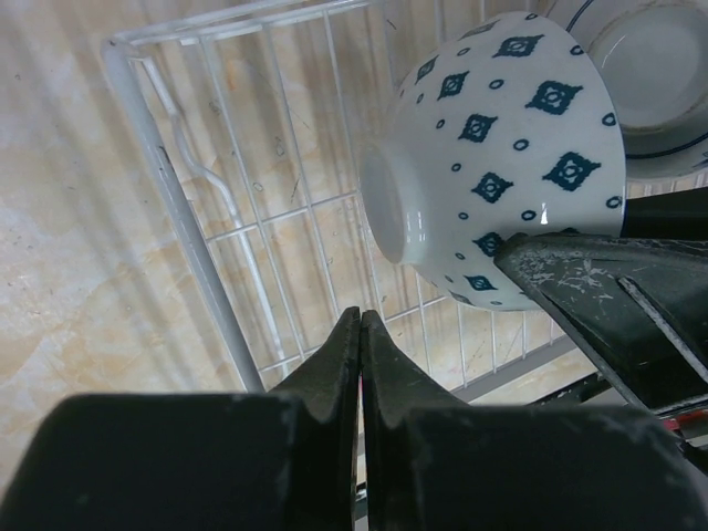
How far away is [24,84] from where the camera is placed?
0.190 metres

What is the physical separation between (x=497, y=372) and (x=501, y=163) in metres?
0.239

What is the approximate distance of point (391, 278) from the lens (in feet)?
1.012

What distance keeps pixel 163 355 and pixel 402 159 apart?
20.3 centimetres

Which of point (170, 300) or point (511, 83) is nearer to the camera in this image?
point (511, 83)

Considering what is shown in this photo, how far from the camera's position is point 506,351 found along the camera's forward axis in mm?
391

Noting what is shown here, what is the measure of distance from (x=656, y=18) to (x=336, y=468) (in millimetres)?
196

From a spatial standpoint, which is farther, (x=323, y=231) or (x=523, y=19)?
(x=323, y=231)

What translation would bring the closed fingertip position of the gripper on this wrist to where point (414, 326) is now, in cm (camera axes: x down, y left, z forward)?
(2.8, -4.1, 18.7)

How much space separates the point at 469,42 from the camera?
5.91 inches

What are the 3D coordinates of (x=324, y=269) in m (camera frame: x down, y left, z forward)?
(0.002, 0.023, 0.284)

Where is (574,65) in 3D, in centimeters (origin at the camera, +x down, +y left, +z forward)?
(-5.9, -6.3, 12.5)

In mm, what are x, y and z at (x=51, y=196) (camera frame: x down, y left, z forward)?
(-34, 152, 211)

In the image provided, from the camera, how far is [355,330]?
0.122 meters

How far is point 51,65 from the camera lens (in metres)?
0.190

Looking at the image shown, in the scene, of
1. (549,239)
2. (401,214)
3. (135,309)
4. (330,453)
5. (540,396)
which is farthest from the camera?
(540,396)

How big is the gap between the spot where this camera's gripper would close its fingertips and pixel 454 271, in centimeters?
3.8

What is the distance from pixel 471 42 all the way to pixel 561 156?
0.056 m

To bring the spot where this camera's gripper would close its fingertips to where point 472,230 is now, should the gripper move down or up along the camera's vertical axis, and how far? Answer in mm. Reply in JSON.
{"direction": "up", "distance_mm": 31}

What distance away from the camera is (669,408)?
140 millimetres

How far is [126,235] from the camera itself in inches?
9.11

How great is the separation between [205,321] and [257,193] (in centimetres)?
8.8

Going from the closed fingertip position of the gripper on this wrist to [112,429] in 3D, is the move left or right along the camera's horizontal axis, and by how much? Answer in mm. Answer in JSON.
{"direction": "left", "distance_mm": 20}

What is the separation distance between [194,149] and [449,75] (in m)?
0.142

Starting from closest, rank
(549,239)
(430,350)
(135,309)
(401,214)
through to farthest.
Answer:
1. (549,239)
2. (401,214)
3. (135,309)
4. (430,350)

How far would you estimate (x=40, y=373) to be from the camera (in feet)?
0.806

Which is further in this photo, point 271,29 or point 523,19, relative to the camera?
point 271,29
